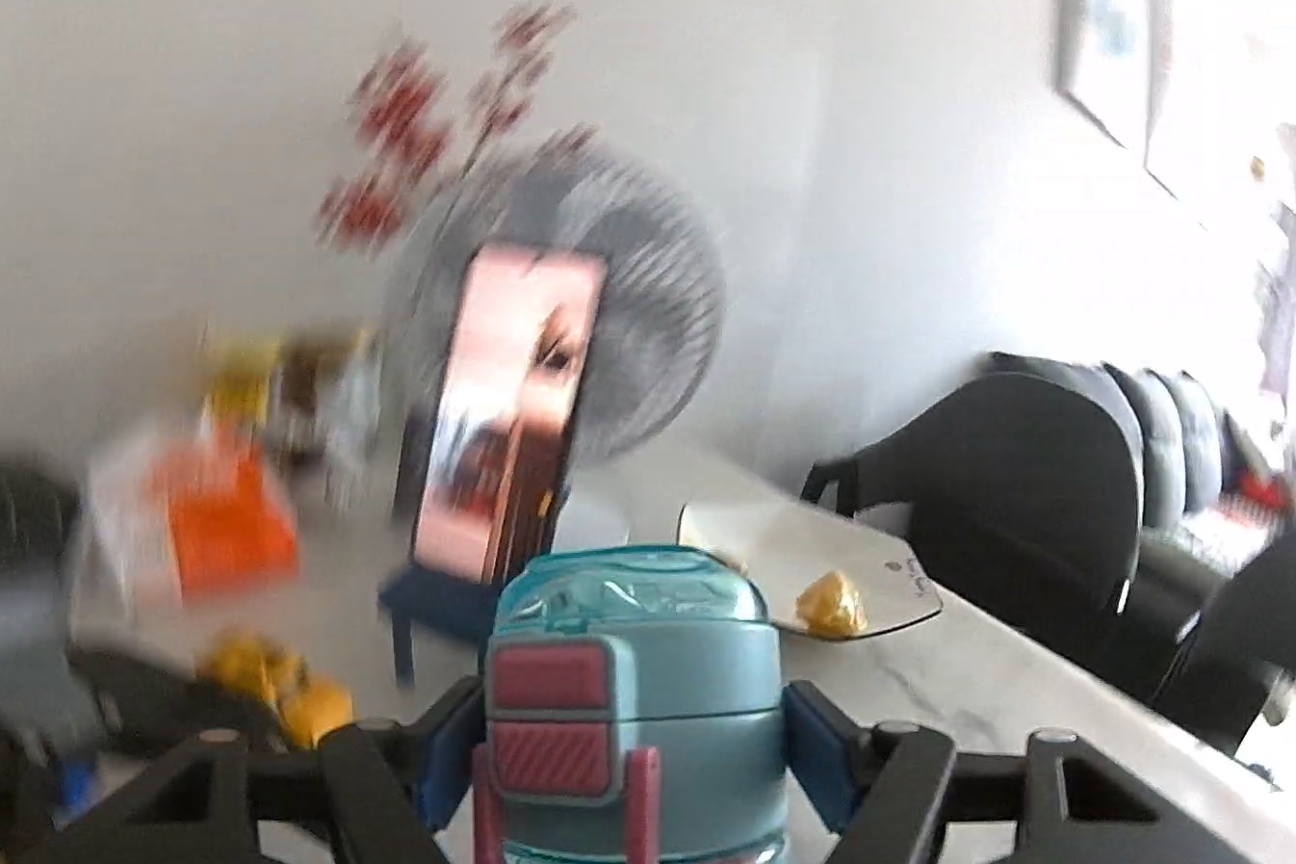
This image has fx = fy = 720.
The distance between the lens and the phone at pixel column 501, row 439 is 32.1 centimeters.
The fan at pixel column 586, row 200 is at a depth of 35.5 centimeters.
Measured along its longest side, the phone at pixel column 501, row 439 is about 15.7 centimeters.
